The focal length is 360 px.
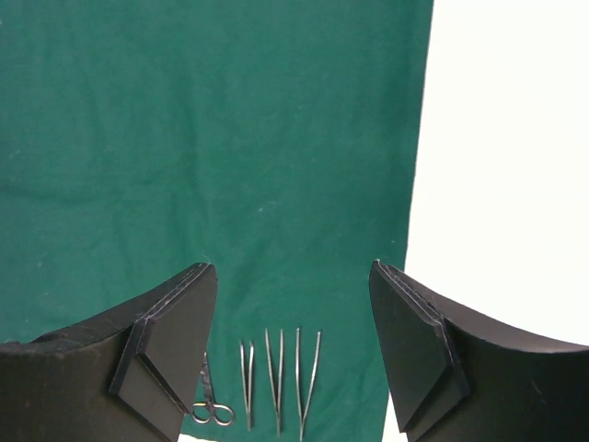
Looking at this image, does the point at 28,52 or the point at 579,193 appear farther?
the point at 28,52

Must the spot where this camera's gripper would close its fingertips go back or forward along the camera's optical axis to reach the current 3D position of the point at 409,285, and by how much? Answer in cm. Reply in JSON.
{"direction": "back", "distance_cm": 3.8}

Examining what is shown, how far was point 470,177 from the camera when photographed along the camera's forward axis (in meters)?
0.28

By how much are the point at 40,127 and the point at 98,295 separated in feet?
0.60

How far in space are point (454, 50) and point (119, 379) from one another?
0.912ft

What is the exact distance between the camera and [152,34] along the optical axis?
0.30 m

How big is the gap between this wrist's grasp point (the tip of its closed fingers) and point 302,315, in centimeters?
20.5

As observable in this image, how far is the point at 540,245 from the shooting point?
0.28m

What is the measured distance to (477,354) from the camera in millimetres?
64

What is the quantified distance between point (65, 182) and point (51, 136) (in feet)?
0.15

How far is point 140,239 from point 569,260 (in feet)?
1.23

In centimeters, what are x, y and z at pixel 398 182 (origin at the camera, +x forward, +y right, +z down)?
(28.6, 8.4, -2.9)

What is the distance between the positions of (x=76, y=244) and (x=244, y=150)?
0.22m

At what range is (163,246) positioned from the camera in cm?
35.5

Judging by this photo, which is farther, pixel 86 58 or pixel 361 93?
pixel 86 58

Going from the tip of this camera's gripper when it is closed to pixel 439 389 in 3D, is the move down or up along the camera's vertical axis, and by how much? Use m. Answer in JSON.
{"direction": "down", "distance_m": 0.019}

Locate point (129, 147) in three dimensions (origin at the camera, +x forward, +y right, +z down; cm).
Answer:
(33.2, -15.1, -6.6)

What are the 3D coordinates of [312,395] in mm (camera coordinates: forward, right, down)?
(365, 20, 178)

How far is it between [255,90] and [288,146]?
0.05 metres

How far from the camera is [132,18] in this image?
0.973 feet

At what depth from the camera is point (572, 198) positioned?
264 mm

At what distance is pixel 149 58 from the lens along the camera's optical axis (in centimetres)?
30.3

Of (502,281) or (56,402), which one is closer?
(56,402)

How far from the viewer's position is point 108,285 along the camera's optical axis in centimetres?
38.8

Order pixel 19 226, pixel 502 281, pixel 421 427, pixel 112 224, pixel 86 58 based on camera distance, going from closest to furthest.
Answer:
pixel 421 427
pixel 502 281
pixel 86 58
pixel 112 224
pixel 19 226

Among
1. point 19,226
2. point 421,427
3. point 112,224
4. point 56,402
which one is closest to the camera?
point 56,402

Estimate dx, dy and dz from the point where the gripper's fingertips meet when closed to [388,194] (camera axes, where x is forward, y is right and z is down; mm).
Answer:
(142, 80, -39)
